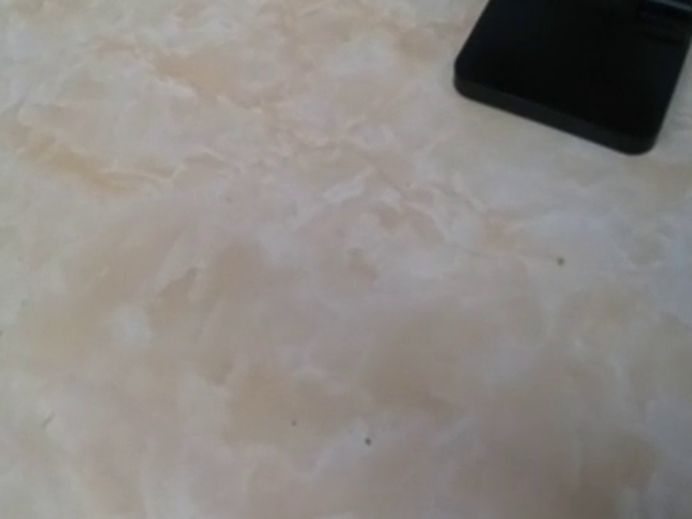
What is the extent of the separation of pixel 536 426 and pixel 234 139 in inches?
5.34

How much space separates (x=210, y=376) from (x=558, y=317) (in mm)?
101

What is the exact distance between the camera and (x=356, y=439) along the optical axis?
0.208 m

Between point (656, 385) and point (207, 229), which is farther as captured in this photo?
point (207, 229)

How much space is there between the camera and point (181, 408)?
21.7cm

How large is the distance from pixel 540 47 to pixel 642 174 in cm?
5.5

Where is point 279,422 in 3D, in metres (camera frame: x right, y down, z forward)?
(-0.018, 0.045, 0.212)

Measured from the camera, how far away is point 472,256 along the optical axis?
0.753 ft

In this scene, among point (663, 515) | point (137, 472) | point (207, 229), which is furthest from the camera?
point (207, 229)

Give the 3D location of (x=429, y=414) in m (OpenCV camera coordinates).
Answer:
(0.023, 0.042, 0.209)

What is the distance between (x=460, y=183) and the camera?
0.793 feet

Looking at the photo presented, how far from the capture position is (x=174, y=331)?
0.751 ft

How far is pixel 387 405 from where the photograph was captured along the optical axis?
0.211m

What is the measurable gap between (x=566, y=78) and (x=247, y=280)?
0.122 metres

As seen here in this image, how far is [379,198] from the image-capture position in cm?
24.2

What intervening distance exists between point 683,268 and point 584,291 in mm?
31

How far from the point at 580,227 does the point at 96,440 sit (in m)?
0.157

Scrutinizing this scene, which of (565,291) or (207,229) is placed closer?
(565,291)

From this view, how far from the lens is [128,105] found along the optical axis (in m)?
0.273

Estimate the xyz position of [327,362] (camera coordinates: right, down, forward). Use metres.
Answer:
(-0.005, 0.029, 0.219)

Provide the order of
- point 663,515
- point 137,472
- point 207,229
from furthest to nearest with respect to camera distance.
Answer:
point 207,229 > point 137,472 > point 663,515

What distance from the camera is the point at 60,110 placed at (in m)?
0.277

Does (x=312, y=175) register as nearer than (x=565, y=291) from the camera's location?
No
